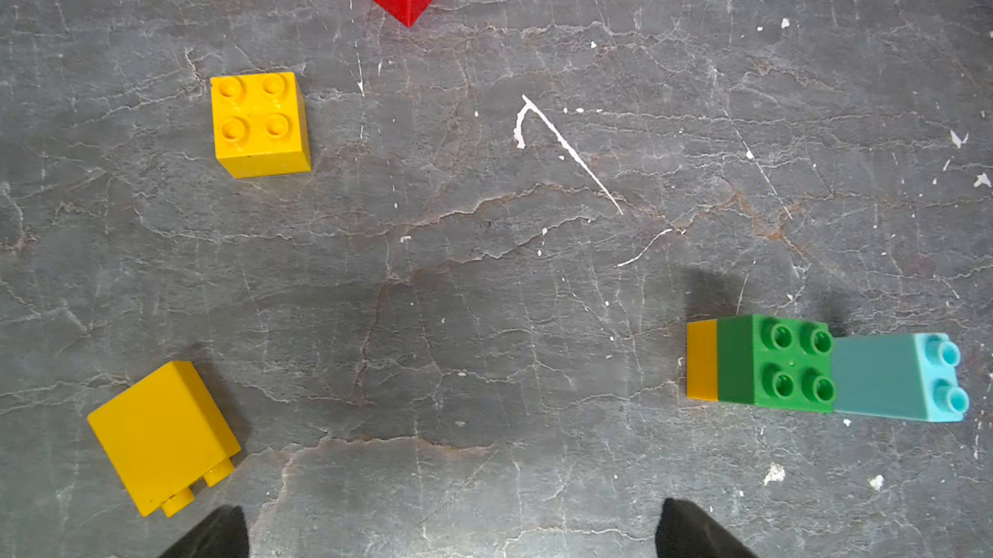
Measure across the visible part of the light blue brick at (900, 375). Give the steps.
Physical size ~ 3.1 cm
Edge pixels: (900, 334), (900, 417)
Apparent size = 417 - 334 = 83 px
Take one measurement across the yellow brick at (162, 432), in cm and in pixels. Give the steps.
Physical size ~ 3.8 cm
Edge pixels: (135, 385), (192, 483)
Apparent size = sqrt((192 - 135)**2 + (483 - 385)**2) = 113 px
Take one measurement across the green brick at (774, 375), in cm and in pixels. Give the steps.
Physical size ~ 3.0 cm
Edge pixels: (772, 407), (779, 318)
Apparent size = sqrt((779 - 772)**2 + (407 - 318)**2) = 89 px
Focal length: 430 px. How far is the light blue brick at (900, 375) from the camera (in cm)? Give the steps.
Distance = focal length * physical size / apparent size = 430 * 3.1 / 83 = 16.1 cm
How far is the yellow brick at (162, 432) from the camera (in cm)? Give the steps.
Distance = focal length * physical size / apparent size = 430 * 3.8 / 113 = 14.5 cm
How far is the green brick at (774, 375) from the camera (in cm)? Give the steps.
Distance = focal length * physical size / apparent size = 430 * 3.0 / 89 = 14.5 cm
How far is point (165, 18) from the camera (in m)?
0.19
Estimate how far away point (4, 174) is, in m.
0.17
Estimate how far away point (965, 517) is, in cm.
20.0
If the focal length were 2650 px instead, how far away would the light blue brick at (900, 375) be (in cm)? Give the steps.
Distance = focal length * physical size / apparent size = 2650 * 3.1 / 83 = 99.0 cm
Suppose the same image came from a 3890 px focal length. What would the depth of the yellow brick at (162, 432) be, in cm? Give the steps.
Distance = focal length * physical size / apparent size = 3890 * 3.8 / 113 = 130.8 cm
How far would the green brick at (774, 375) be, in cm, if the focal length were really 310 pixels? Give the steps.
Distance = focal length * physical size / apparent size = 310 * 3.0 / 89 = 10.4 cm
